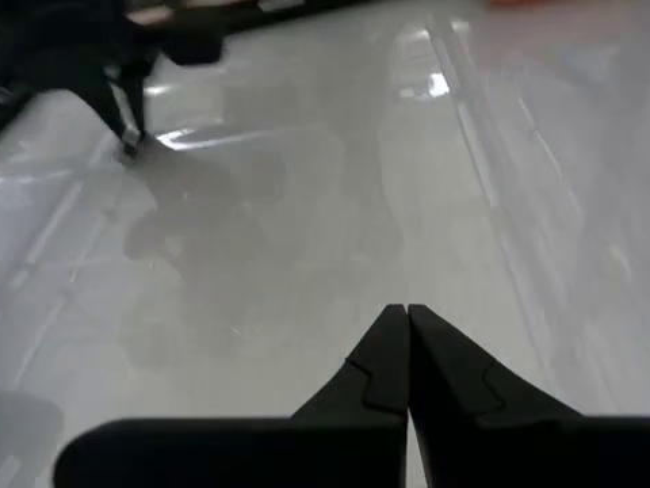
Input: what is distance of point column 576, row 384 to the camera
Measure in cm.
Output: I'd say 16.9 centimetres.
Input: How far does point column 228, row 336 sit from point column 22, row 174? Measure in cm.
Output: Close to 30.9 centimetres.
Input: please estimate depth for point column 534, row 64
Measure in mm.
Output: The camera is 329 millimetres from point column 534, row 64.
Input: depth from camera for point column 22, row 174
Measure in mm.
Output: Its depth is about 418 millimetres.
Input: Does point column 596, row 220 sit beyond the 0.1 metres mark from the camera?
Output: yes
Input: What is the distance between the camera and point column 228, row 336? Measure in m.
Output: About 0.234 metres from the camera.
